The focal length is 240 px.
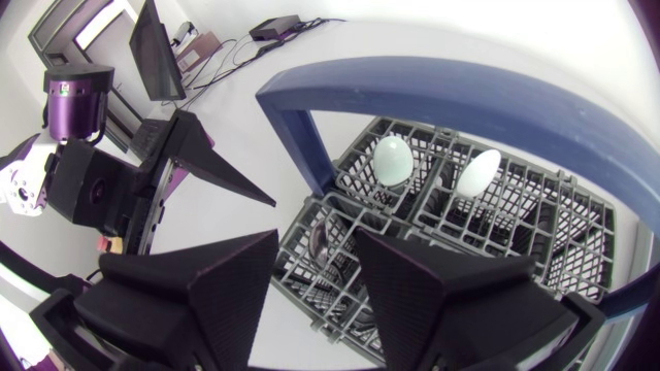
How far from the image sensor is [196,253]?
0.214 feet

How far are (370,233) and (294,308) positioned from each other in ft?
0.59

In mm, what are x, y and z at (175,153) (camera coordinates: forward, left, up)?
(138, 99, 14)

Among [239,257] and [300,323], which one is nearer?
[239,257]

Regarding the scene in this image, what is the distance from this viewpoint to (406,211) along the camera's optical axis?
0.424ft

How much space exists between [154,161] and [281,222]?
0.638 feet

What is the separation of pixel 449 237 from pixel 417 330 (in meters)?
0.07

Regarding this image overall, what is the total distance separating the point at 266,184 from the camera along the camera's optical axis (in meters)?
0.35

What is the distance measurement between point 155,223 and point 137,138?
3.118ft

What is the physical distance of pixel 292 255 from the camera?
13.5 centimetres

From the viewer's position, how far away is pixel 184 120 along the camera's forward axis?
14.8 cm

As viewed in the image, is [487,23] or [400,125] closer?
[400,125]

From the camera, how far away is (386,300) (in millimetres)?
84

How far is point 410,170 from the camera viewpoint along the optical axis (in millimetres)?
134

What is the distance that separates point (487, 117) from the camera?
1.33 inches

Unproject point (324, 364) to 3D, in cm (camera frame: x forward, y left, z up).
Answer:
(18.1, -0.4, -19.5)

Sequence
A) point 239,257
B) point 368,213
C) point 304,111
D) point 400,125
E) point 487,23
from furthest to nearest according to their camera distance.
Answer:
point 487,23
point 400,125
point 368,213
point 304,111
point 239,257

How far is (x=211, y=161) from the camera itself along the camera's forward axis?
14.6 centimetres

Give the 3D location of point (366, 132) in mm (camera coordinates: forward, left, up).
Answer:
(172, -34, 31)

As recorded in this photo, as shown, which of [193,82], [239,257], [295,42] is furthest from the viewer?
[193,82]

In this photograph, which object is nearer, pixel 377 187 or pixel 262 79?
pixel 377 187

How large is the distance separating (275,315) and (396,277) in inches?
8.47

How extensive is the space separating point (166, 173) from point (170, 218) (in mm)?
340
